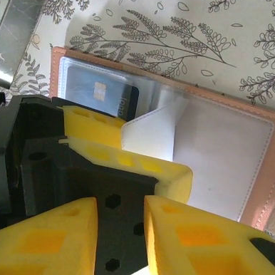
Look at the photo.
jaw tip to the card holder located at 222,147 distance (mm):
81
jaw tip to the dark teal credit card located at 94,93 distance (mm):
107
